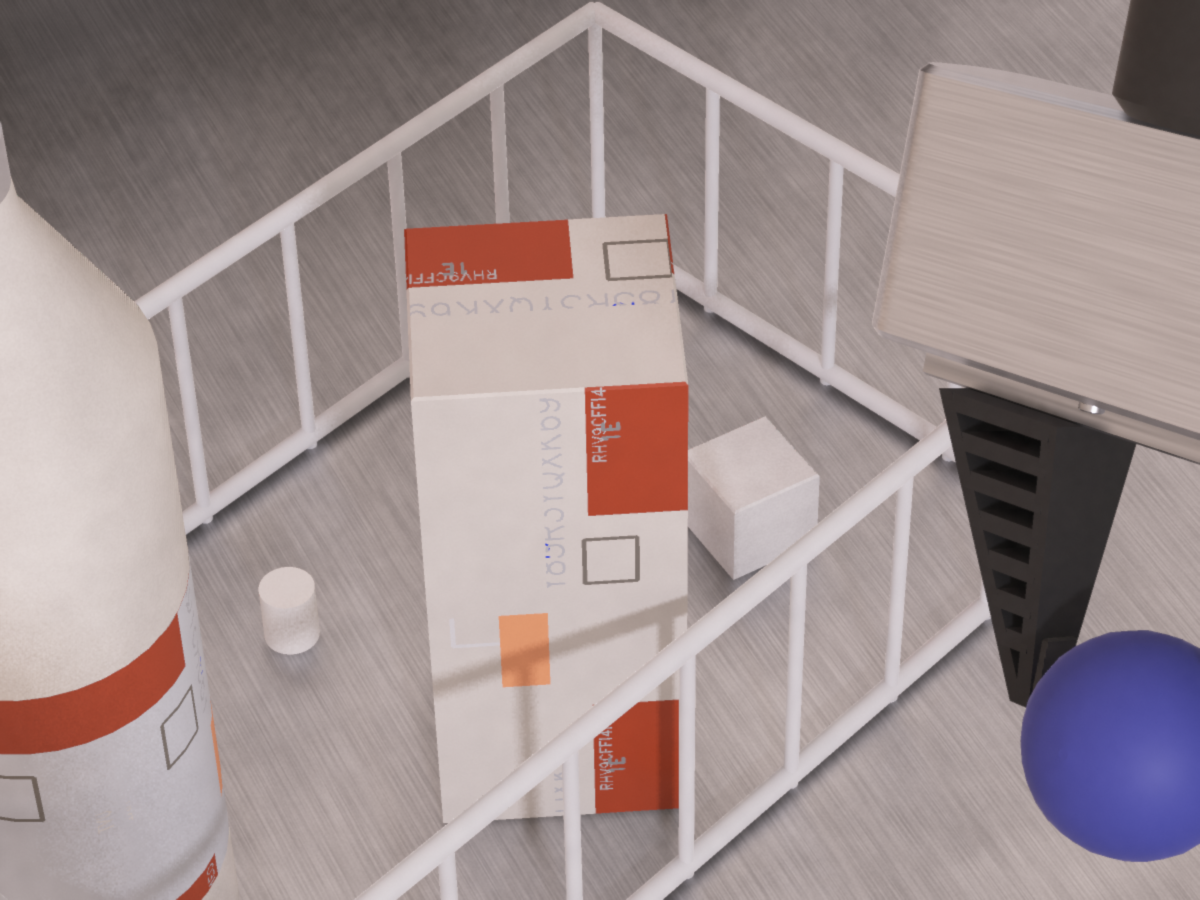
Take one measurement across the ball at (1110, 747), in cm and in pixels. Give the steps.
Actual size ~ 4.1 cm
Edge pixels: (1110, 632), (1110, 857)
Apparent size = 857 - 632 = 225 px
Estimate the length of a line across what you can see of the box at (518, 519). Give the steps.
Actual size ~ 7.6 cm
Edge pixels: (421, 525), (687, 510)
Apparent size = sqrt((687 - 421)**2 + (525 - 510)**2) = 266 px
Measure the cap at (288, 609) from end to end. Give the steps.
Actual size ~ 2.9 cm
Edge pixels: (284, 567), (294, 653)
Apparent size = sqrt((294 - 284)**2 + (653 - 567)**2) = 87 px
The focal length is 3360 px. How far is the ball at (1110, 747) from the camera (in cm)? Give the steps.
Distance = focal length * actual size / apparent size = 3360 * 4.1 / 225 = 61.2 cm
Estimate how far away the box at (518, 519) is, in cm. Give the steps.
Distance = focal length * actual size / apparent size = 3360 * 7.6 / 266 = 96.0 cm
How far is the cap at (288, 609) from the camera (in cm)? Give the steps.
Distance = focal length * actual size / apparent size = 3360 * 2.9 / 87 = 112.0 cm
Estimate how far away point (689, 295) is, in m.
1.213
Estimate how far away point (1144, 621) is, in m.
1.104
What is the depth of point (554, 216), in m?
1.251
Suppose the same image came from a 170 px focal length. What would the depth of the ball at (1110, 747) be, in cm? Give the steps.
Distance = focal length * actual size / apparent size = 170 * 4.1 / 225 = 3.1 cm
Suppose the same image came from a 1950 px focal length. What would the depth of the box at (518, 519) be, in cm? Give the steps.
Distance = focal length * actual size / apparent size = 1950 * 7.6 / 266 = 55.7 cm
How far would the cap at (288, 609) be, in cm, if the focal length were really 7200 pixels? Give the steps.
Distance = focal length * actual size / apparent size = 7200 * 2.9 / 87 = 240.0 cm
